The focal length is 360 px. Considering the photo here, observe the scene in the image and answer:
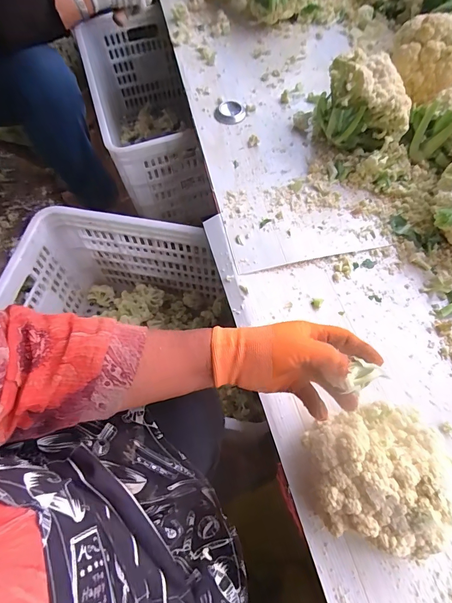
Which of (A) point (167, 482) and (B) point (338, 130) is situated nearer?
(A) point (167, 482)

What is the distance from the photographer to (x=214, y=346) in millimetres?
354

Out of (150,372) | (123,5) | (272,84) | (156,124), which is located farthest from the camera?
(156,124)

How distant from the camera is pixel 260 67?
0.804 m

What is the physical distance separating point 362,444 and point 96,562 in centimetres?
26.9

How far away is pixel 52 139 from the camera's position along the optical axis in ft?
2.703

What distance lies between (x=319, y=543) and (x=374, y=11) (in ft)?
3.589

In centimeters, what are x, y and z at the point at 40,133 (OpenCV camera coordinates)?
(-40.5, -36.6, 82.2)

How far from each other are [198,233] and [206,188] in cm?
31.9

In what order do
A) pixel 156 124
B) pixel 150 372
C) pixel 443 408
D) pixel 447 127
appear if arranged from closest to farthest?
1. pixel 150 372
2. pixel 443 408
3. pixel 447 127
4. pixel 156 124

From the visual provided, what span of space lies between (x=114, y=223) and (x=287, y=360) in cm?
50.9

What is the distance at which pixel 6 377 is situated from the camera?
0.952ft

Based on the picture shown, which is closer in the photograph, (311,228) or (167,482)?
(167,482)

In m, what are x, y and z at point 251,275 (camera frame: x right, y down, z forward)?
(0.041, -0.040, 0.576)

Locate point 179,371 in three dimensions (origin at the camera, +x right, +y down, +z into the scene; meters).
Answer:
(-0.046, 0.070, 0.357)

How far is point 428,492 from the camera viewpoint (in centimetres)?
34.3

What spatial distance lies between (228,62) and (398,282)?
61.0cm

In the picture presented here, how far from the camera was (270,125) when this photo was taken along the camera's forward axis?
28.76 inches

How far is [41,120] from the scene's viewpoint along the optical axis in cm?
79.6

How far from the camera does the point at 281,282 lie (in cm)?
57.0

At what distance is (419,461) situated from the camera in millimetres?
362

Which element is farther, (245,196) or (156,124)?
(156,124)

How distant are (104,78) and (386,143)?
87.9cm
